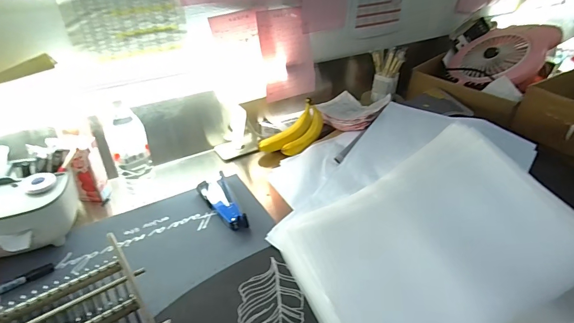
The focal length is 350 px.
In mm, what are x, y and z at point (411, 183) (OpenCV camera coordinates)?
(229, 41, 642)

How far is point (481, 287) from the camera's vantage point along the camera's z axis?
0.524 meters

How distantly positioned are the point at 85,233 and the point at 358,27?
0.826 metres

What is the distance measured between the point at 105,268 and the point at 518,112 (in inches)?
36.68

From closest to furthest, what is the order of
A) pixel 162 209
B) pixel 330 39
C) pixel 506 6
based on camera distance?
pixel 162 209, pixel 330 39, pixel 506 6

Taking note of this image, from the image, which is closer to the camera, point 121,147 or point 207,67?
point 121,147

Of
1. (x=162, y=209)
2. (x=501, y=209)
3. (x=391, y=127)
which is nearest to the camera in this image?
(x=501, y=209)

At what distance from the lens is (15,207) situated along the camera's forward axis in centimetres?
54.9

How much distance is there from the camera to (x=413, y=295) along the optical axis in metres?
0.539

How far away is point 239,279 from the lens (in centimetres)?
56.7

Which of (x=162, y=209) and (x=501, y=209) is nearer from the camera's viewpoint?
(x=501, y=209)

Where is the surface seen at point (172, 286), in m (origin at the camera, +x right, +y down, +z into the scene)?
(-0.190, 0.206, 0.575)

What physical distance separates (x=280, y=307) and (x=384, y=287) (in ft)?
0.547

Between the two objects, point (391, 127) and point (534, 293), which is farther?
point (391, 127)

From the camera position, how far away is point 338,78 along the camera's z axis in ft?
3.592

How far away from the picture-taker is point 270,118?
0.938 meters

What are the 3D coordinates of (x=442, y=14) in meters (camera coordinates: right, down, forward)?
(0.510, -0.482, 1.141)

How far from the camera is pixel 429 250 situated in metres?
0.572

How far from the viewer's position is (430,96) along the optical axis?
0.929 m

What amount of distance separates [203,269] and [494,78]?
88.5 cm

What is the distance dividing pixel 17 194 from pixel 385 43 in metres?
0.959

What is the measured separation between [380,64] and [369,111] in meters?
0.205

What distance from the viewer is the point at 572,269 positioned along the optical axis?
0.512 m
